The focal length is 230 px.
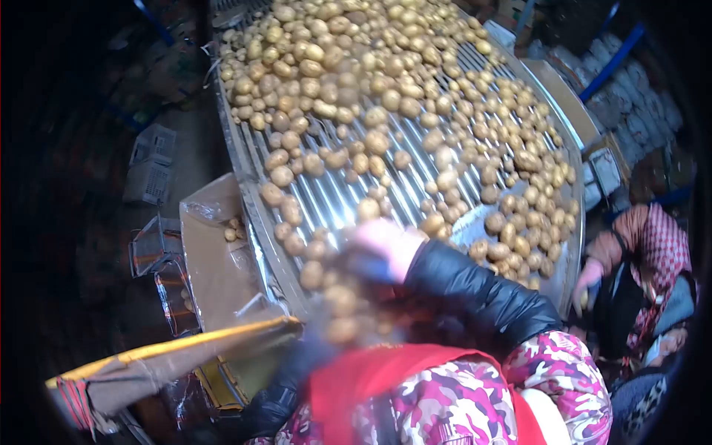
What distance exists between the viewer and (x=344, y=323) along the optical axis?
0.37 metres

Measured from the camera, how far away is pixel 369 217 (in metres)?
0.48

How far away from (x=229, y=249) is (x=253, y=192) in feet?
1.31

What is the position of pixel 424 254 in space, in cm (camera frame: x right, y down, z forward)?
(9.3, 3.9, 32.4)

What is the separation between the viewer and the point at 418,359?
23.7cm

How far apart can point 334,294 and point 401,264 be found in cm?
13.1

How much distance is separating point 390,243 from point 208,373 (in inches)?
37.47

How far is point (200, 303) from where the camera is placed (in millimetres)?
533

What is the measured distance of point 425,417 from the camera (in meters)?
0.13

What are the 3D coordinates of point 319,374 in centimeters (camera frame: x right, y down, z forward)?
(-5.8, 20.7, 27.1)

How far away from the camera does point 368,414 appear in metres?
0.17

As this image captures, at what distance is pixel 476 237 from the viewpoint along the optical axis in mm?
519

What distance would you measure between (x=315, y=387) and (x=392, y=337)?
27.5 cm

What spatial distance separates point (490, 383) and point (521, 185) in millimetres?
559

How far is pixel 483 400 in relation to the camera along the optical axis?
13.2cm

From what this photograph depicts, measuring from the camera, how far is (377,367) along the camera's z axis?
238mm

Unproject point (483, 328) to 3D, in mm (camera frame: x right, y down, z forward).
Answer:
(189, 157, 291)
